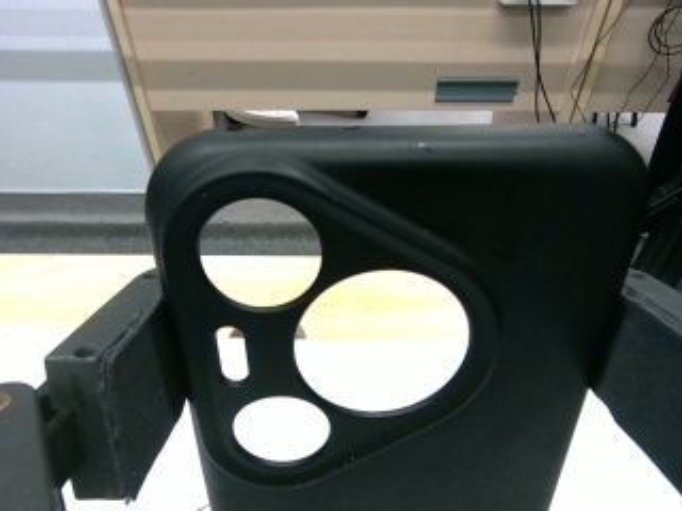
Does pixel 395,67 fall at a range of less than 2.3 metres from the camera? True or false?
True.
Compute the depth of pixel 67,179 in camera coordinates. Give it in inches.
Close to 54.4 inches.
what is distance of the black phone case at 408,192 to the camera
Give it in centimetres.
7.2 centimetres from the camera.
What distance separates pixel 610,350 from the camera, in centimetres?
It's roughly 8.3 centimetres from the lens.
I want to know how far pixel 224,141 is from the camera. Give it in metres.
0.072 metres.
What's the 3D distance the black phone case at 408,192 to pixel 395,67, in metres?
Estimated: 1.220 metres.
